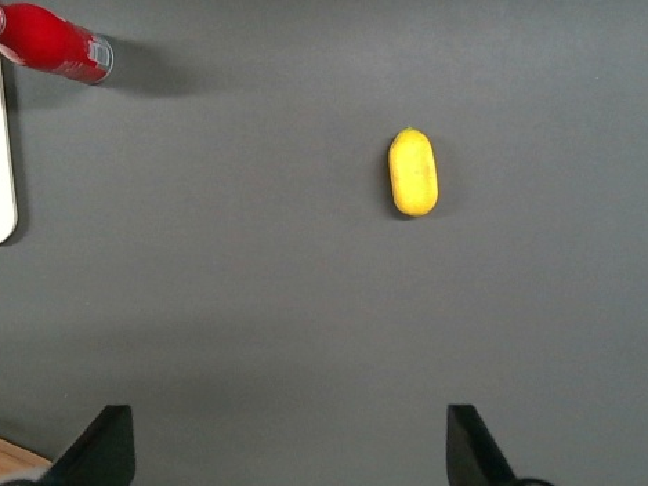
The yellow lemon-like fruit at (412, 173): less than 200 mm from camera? No.
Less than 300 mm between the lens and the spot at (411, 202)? No.
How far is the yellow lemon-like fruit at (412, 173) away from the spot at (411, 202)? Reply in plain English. Around 28 mm, point to point.
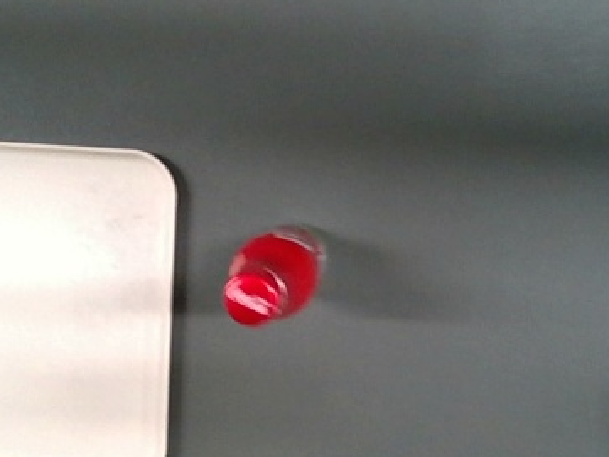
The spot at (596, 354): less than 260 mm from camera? No.
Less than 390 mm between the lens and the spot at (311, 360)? No.
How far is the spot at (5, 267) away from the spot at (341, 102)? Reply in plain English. Around 291 mm, point to point.
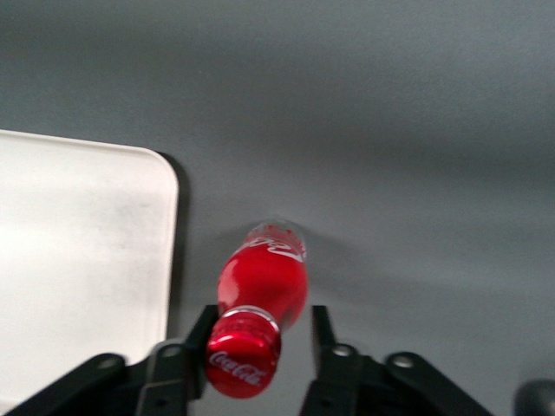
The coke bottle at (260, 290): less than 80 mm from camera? No.
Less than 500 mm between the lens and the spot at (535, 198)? Yes.
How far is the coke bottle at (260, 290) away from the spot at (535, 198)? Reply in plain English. Around 272 mm, point to point.
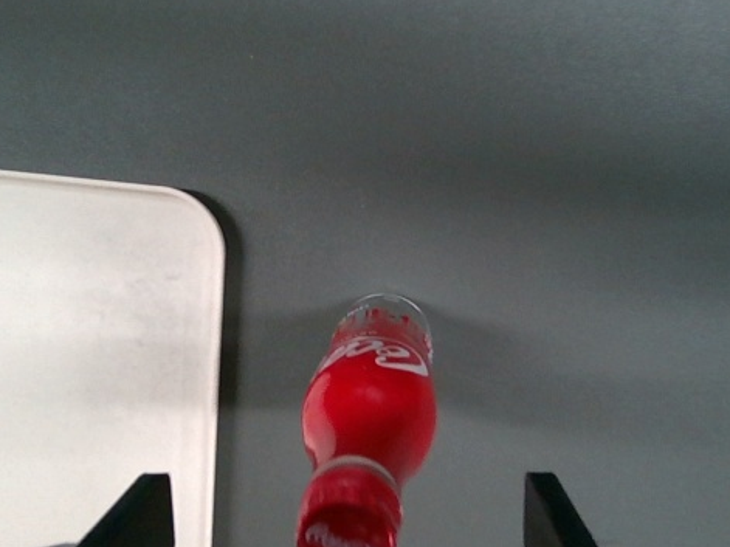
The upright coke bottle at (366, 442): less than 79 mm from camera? No.
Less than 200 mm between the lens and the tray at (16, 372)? No.
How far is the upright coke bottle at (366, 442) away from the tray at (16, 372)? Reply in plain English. Around 255 mm, point to point.
